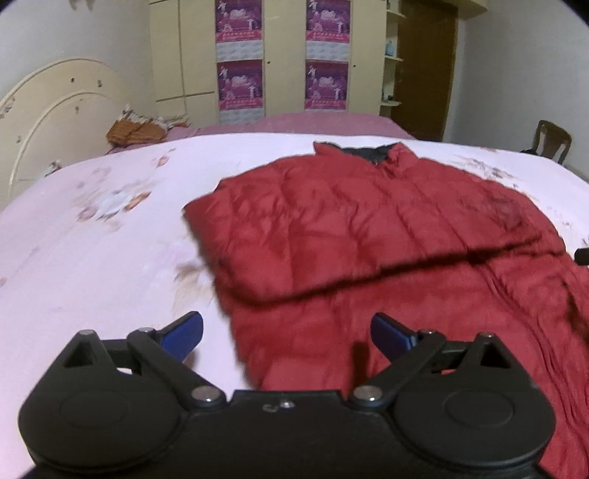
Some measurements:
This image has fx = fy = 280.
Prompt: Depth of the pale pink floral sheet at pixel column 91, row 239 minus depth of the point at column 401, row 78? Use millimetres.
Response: -2028

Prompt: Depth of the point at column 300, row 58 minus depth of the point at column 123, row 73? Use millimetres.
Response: 593

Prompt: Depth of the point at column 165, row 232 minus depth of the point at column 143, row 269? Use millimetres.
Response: 43

